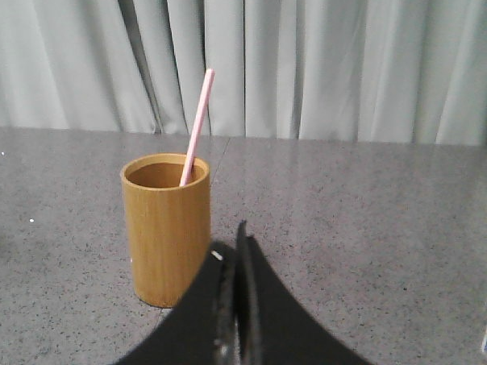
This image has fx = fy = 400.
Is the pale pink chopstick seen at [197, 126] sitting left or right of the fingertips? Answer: Confirmed: left.
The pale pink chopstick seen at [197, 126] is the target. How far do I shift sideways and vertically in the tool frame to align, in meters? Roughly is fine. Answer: To center the pale pink chopstick seen at [197, 126] on the tool axis, the gripper moves 0.03 m to the left and 0.03 m down.
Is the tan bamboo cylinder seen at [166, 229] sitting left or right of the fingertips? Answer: Confirmed: left.
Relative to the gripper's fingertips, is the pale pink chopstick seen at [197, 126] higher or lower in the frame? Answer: In the frame, the pale pink chopstick seen at [197, 126] appears higher than the gripper's fingertips.
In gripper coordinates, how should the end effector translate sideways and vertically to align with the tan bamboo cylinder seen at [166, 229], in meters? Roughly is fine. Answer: It's 0.06 m to the left and 0.11 m down in the gripper's frame.
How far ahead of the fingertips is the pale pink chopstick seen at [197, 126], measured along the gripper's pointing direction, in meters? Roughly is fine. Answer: Looks like 0.26 m.
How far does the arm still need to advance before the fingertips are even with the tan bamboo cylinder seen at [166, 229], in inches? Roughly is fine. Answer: Around 8 in to go.
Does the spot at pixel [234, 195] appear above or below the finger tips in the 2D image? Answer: The spot at pixel [234, 195] appears above the finger tips in the 2D image.
